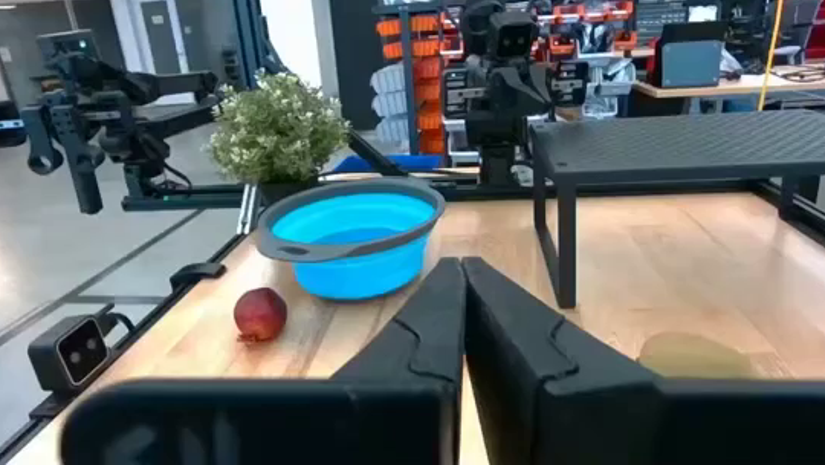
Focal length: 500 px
Input: If the hand sits mid-frame, which side of it, right or left, has more room to spare because of the fruit at (260,306)?
Output: Right.
Input: If a camera's view just spans the fruit at (260,306), would the blue bowl at (349,228) at that same distance fit inside it too?
Output: No.
Input: Suppose the right arm holds the fruit at (260,306) and the left arm holds the blue bowl at (349,228), each across its width. Which arm has its fingers farther apart, left arm or right arm?
Output: Left arm.
